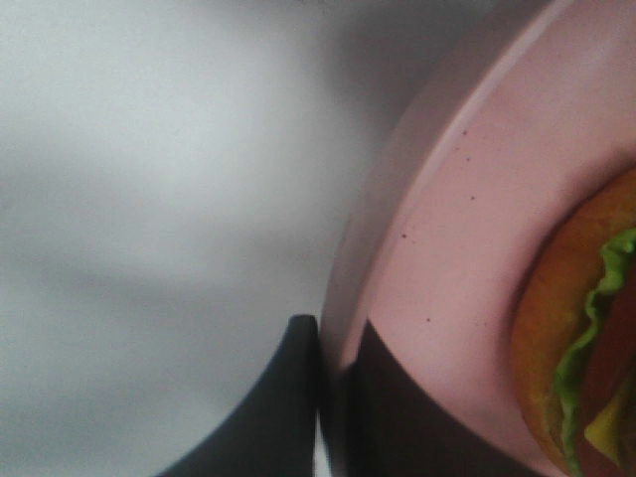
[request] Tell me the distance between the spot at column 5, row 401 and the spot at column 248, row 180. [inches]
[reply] 4.2 inches.
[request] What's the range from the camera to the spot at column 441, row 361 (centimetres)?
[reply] 13.9 centimetres.
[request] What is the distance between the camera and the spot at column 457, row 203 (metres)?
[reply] 0.124 metres.
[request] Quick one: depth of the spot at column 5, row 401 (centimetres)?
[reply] 16.3 centimetres.
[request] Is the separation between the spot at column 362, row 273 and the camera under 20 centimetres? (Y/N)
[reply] Y.
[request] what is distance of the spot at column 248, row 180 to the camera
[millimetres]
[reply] 176 millimetres.
